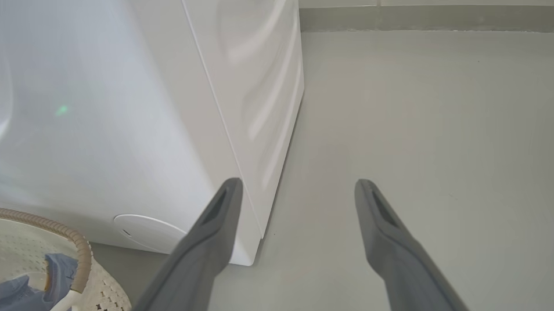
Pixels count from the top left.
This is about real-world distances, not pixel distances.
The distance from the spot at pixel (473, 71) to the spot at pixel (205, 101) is 71.6 cm.
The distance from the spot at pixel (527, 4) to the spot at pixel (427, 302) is 104.1 cm.
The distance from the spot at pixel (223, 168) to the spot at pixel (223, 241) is 18.8 cm.
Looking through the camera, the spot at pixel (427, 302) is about 6.2 cm away.
